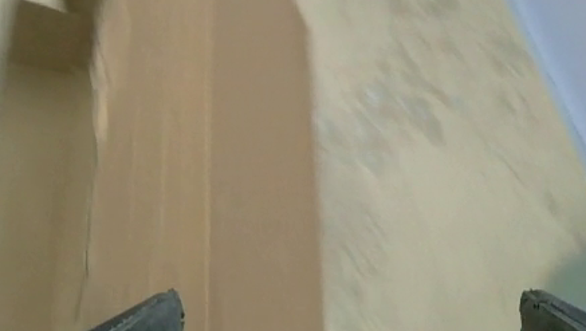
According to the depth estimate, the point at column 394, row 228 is 56.1cm from the camera.
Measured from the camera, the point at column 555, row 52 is 71.0cm away.
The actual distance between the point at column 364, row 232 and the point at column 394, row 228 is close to 3.3cm.
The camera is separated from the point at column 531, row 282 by 58.1cm.
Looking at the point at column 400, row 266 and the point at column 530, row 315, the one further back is the point at column 400, row 266.
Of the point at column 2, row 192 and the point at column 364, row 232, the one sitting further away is the point at column 364, row 232.
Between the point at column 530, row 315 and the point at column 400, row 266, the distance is 42.0cm.
